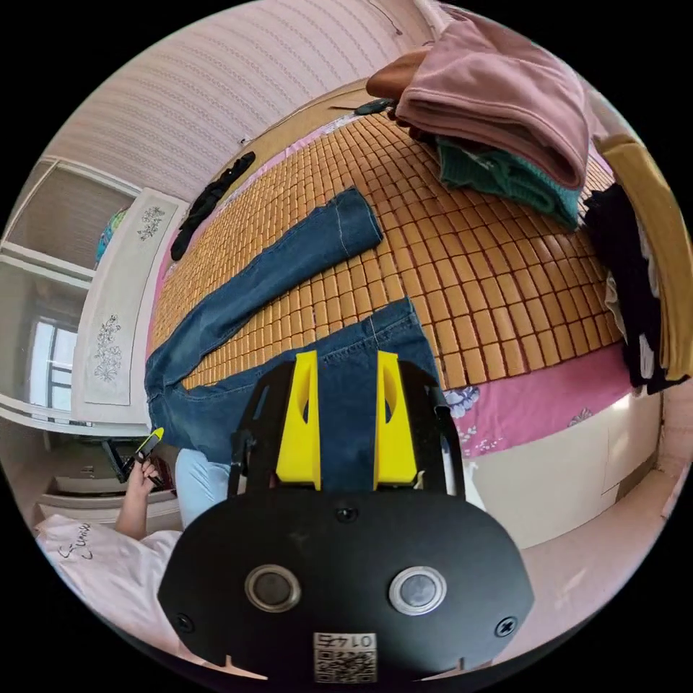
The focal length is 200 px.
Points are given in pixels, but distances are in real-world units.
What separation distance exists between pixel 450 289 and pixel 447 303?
1.7 cm

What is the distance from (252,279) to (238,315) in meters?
0.08

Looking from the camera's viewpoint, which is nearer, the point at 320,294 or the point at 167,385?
the point at 320,294

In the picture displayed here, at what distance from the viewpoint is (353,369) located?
9.62 inches

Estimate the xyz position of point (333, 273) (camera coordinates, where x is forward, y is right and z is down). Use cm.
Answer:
(29.4, -2.1, -12.1)

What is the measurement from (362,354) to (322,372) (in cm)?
6.1

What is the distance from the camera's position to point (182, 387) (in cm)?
47.2

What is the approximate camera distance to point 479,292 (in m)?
0.20

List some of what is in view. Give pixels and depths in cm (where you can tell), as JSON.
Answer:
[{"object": "jeans", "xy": [289, 274], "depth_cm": 30.6}, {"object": "pink sheet", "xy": [548, 404]}]

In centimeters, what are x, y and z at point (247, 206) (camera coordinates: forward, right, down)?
(51.0, -32.5, -47.7)

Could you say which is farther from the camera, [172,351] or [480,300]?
[172,351]

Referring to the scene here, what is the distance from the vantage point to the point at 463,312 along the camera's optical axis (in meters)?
0.20

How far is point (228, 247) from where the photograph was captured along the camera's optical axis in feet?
1.65

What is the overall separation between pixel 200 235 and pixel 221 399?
2.746ft

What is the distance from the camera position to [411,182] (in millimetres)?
257

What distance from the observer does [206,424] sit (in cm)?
37.5

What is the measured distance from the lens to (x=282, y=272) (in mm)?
318

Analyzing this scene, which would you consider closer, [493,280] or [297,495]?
[297,495]
